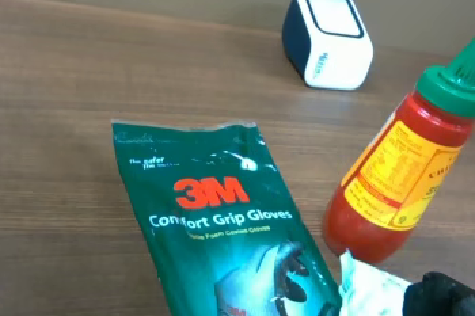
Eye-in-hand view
<question>Can you tell me the distance from the gripper's fingers to the bottle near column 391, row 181?</question>
<answer>232 millimeters.</answer>
<question>Estimate the camera's range to the packet near column 243, row 274.</question>
<answer>282 millimeters.</answer>
<question>In which direction and by how much should the end effector translate sideways to align with the packet near column 243, row 274?</question>
<answer>24 millimeters to the right.</answer>
